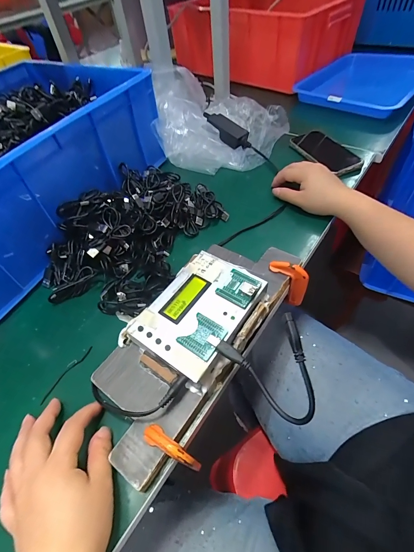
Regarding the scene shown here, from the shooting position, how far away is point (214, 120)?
576 millimetres

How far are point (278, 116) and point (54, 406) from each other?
1.988 feet

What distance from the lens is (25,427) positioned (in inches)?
11.26

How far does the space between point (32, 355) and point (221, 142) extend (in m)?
0.49

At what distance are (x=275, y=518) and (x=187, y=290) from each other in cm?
30.5

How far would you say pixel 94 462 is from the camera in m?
0.25

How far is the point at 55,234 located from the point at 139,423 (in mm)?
305

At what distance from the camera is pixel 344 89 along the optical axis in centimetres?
76.5

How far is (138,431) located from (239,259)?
23.7 cm

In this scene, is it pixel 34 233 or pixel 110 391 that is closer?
pixel 110 391

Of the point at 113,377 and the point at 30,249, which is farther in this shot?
the point at 30,249

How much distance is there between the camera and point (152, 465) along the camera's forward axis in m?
0.25

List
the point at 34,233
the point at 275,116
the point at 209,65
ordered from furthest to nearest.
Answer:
the point at 209,65
the point at 275,116
the point at 34,233

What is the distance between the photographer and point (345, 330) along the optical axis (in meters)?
1.01

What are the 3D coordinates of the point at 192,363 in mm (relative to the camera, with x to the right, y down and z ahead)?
(-15, 87, 282)

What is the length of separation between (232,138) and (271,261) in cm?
31.0

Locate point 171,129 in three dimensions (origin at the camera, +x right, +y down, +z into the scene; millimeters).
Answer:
(-60, -248, 478)

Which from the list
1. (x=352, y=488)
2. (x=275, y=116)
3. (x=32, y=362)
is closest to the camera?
(x=352, y=488)

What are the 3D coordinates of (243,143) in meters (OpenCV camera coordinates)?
(0.072, -0.259, 0.555)

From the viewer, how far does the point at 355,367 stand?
424 mm

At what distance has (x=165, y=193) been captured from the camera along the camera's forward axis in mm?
467

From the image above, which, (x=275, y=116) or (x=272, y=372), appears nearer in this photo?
(x=272, y=372)

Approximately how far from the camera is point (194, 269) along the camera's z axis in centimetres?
35.1
